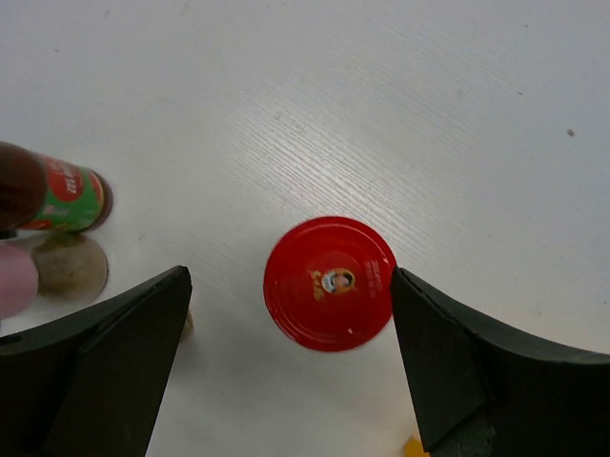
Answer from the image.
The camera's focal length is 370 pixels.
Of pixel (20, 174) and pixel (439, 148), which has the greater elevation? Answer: It's pixel (20, 174).
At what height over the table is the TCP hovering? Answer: I'd estimate 16.0cm.
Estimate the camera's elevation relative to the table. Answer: The camera is at 31.0cm.
